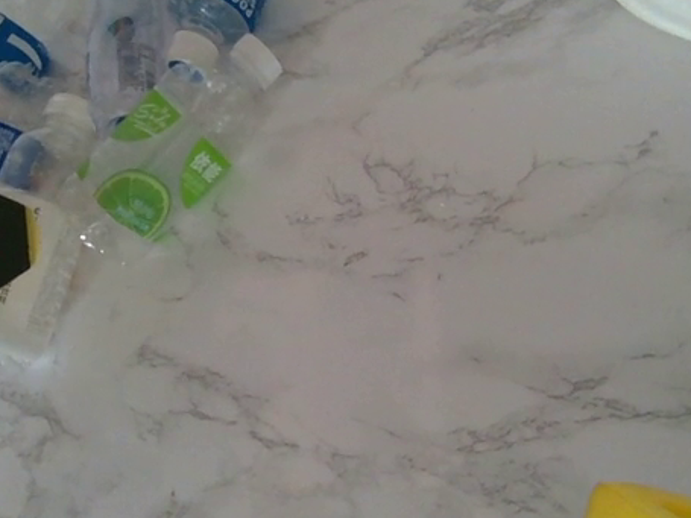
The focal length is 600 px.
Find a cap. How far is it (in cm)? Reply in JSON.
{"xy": [249, 53], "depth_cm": 36.1}
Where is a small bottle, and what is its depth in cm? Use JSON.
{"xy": [172, 149], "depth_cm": 34.9}
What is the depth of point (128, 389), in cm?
36.9
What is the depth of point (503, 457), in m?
0.267
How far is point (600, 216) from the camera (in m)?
0.283
